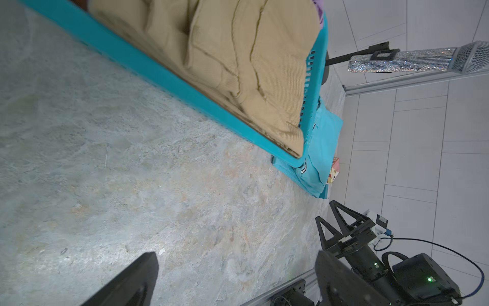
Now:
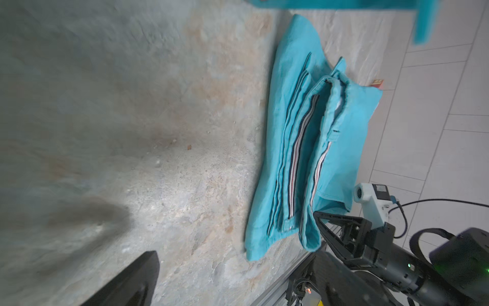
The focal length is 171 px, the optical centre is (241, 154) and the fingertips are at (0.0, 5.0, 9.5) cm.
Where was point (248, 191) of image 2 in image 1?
[242, 219]
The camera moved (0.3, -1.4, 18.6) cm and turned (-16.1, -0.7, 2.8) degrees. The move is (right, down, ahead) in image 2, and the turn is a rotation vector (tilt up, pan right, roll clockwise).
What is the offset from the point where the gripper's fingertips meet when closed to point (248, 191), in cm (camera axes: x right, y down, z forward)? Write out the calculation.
In image 1: (242, 219)
Lens distortion: small, but non-square pixels can throw off triangulation
Estimated depth: about 17.9 cm
Right of the camera: about 0.7 cm
Down from the camera: about 3.6 cm
Offset = (right, down, depth) - fingertips = (0.7, 3.6, 17.9) - (0.0, 5.0, 9.5) = (0.7, -1.4, 8.4) cm
Would the fingertips close on that exact spot? no
